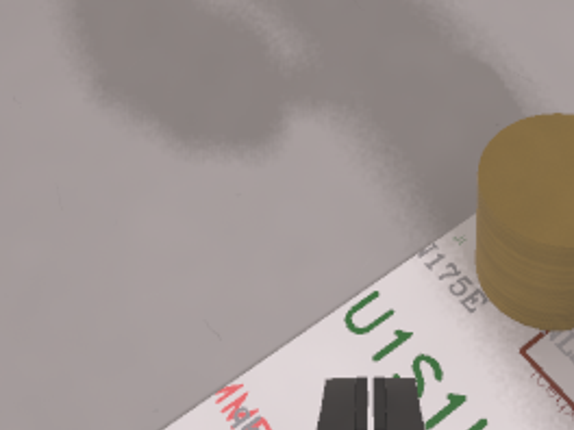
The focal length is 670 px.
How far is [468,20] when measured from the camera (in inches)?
11.58

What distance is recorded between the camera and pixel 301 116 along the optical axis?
279mm

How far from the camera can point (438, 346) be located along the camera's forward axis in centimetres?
20.8

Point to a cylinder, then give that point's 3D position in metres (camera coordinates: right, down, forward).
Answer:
(559, 218), at (0.073, 0.001, 0.170)

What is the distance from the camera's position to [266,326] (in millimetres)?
226

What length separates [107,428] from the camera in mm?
218

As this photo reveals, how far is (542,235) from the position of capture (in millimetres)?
168

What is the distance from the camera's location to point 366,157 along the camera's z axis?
10.20 inches

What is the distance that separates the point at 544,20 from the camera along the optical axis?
0.933ft
